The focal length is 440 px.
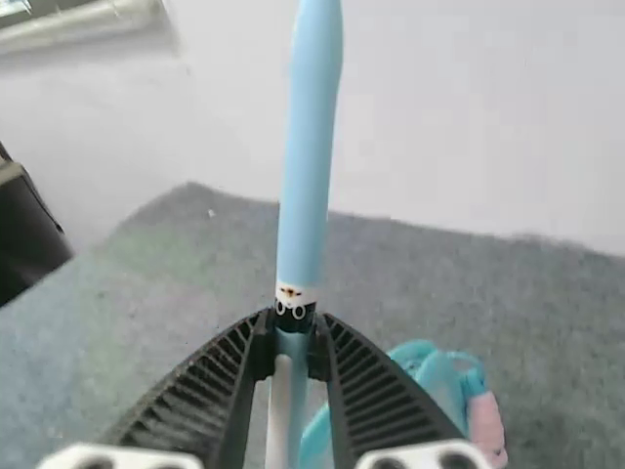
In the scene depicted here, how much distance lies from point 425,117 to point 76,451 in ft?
1.329

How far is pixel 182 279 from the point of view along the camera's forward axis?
0.475m

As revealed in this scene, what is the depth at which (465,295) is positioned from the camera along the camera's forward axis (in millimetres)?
357

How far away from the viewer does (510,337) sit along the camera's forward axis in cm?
31.8

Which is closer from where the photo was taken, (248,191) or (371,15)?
(371,15)

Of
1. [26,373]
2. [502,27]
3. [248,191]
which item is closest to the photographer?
[502,27]

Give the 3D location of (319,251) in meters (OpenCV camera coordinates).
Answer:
(0.000, 0.004, 0.115)

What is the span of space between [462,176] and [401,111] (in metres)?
0.089

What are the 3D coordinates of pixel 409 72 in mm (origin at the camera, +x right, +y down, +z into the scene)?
(80, -147, 399)

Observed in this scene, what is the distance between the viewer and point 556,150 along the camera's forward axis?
38.3 centimetres

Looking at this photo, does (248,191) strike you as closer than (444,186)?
No

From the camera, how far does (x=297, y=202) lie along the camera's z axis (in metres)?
0.109

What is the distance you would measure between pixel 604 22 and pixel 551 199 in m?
0.155

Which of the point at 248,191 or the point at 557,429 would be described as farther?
the point at 248,191

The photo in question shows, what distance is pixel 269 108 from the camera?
0.502 meters

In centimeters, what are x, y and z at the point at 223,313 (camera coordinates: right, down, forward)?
(-9.2, 7.3, 41.4)

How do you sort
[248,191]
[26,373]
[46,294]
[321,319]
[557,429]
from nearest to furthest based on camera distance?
[321,319]
[557,429]
[26,373]
[46,294]
[248,191]

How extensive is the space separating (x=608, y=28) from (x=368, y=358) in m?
0.328

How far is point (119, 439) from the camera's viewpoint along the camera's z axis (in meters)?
0.079

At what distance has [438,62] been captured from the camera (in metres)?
0.380

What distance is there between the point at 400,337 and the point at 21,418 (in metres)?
0.331

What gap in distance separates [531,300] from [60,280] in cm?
51.3

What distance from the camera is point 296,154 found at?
0.346 ft
